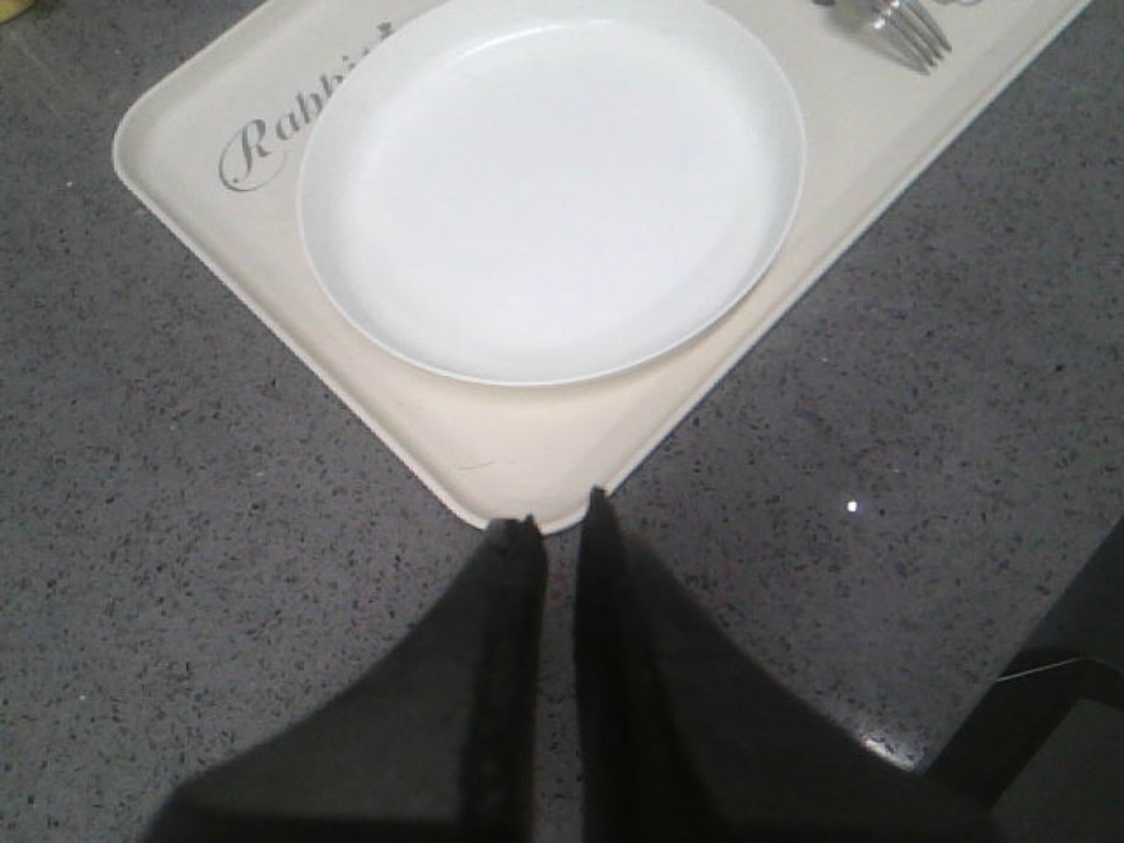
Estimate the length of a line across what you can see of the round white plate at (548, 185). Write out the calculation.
Real size ≈ 18.2 cm
Opposite edges: (299, 192), (798, 192)
Size in the image = 798 − 299 = 499 px
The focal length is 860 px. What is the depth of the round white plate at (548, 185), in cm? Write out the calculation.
Distance = focal length × real size ÷ size in the image = 860 × 18.2 ÷ 499 = 31.4 cm
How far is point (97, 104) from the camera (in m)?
0.39
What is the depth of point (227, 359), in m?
0.32
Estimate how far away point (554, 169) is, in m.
0.33
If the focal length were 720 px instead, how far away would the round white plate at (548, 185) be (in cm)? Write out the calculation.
Distance = focal length × real size ÷ size in the image = 720 × 18.2 ÷ 499 = 26.3 cm
